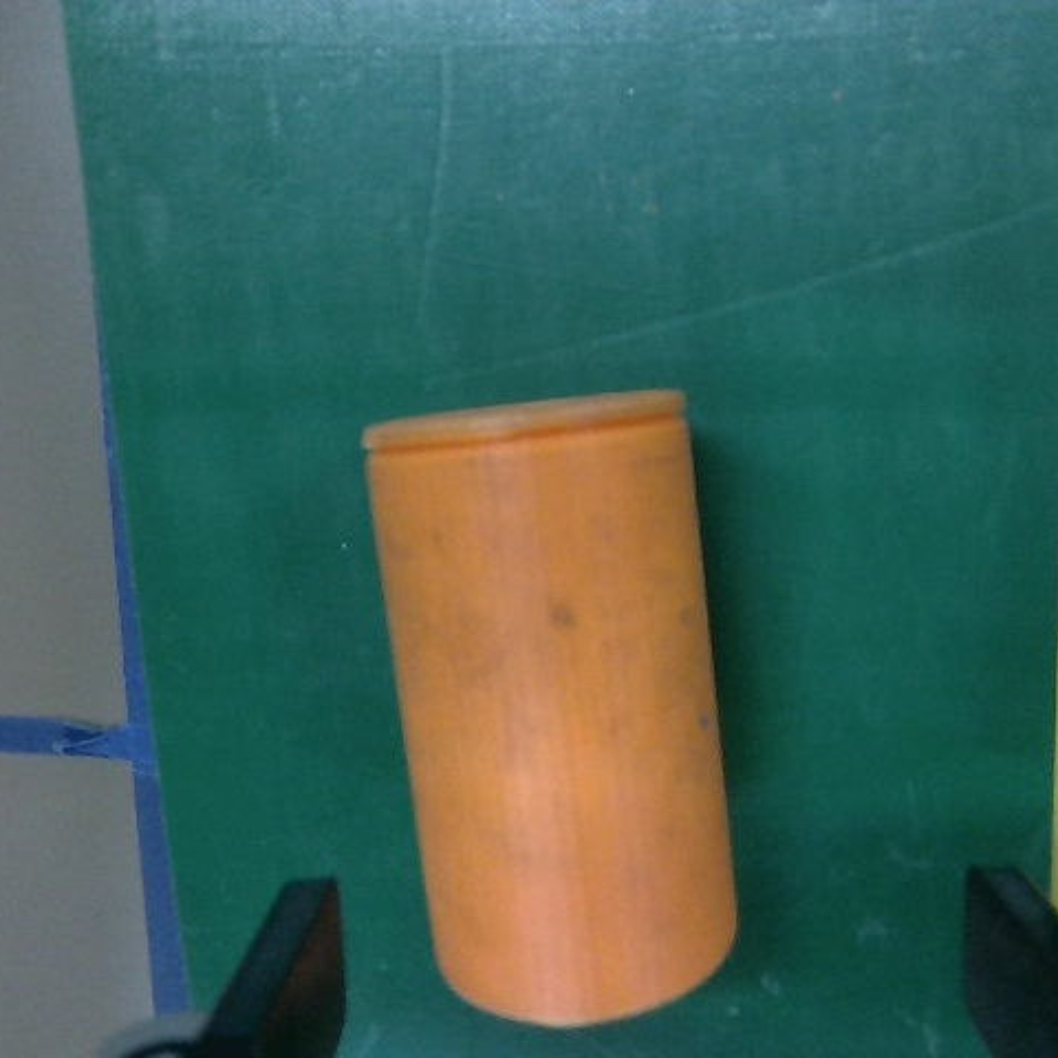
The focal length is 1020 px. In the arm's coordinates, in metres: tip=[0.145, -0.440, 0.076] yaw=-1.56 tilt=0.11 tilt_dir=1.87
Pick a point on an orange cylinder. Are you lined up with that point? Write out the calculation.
Orange cylinder: at (534, 523)
Spot straight below the gripper: (648, 905)
Gap right in the picture ≈ -0.013 m
Gap up in the picture ≈ 0.063 m
Picture right, in the arm's axes = (cos(yaw), sin(yaw)) = (cos(-1.56), sin(-1.56)) = (0.011, -1.000)
Picture up, in the arm's axes = (-sin(yaw), cos(yaw)) = (1.000, 0.011)
Move = gap right × picture right + gap up × picture up = -0.013 × (0.011, -1.000) + 0.063 × (1.000, 0.011) = (0.063, 0.014) m
New position = tip + move = (0.145, -0.440) + (0.063, 0.014) = (0.208, -0.426) m
Distance to move = √(0.063² + 0.014²) = 0.065 m
Lined up (within 0.02 m)? 0.065 ≥ 0.02, so no
